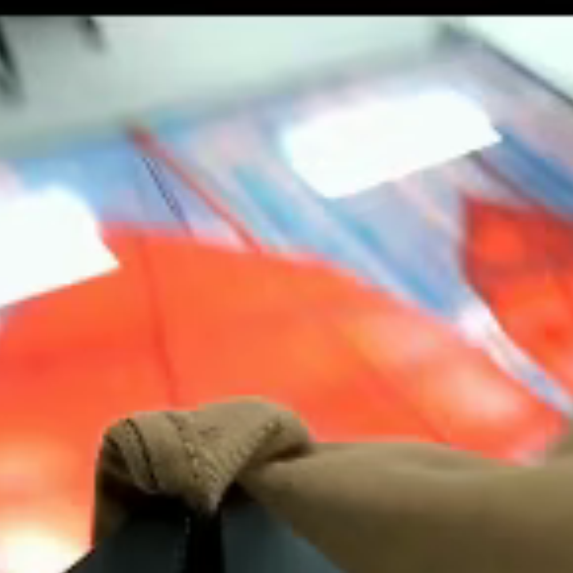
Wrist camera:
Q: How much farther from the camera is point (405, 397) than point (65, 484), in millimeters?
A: 137 millimetres
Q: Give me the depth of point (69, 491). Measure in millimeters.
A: 781 millimetres
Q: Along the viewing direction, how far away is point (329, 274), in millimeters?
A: 1046 millimetres
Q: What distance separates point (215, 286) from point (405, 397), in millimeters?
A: 231 millimetres
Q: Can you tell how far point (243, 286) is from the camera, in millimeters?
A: 1008 millimetres
